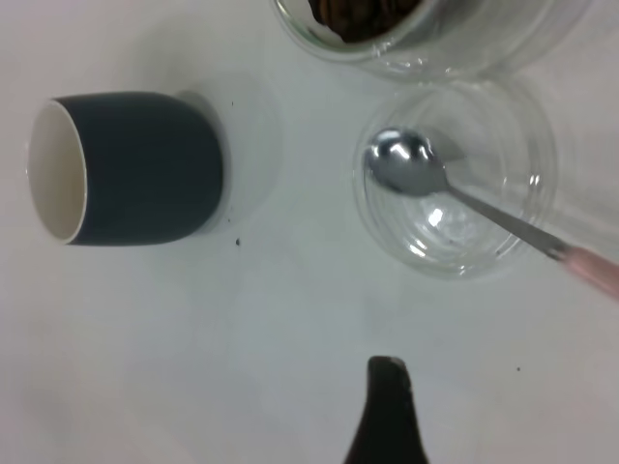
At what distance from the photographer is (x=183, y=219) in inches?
13.79

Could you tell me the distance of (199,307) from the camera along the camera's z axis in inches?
15.76

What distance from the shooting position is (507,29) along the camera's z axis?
0.230 metres

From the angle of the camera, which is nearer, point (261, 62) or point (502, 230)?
point (502, 230)

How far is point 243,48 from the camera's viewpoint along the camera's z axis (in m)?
0.338

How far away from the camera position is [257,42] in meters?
0.329

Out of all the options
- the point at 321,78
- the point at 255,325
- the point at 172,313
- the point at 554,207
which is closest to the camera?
the point at 554,207

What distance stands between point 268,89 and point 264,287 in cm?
11.5

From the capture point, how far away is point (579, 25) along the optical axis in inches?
8.40

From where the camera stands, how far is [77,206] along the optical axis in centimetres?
34.0

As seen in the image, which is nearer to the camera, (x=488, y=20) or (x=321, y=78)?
(x=488, y=20)

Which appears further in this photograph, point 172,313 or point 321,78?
point 172,313

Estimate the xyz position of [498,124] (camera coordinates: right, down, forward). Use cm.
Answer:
(7.8, -4.6, 23.9)

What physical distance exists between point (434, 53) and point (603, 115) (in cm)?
7.4

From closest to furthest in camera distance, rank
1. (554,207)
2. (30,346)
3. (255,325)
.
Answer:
(554,207) → (255,325) → (30,346)

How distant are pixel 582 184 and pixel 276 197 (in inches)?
6.51

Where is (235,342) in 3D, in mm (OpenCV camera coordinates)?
(-44, 68, 378)

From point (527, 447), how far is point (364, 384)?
0.086 m

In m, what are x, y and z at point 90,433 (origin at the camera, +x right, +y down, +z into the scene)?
(-0.196, 0.180, 0.544)

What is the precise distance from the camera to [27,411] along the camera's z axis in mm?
652

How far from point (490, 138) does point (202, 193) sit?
0.576 feet

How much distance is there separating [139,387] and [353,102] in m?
0.303

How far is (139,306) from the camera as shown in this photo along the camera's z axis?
0.455m
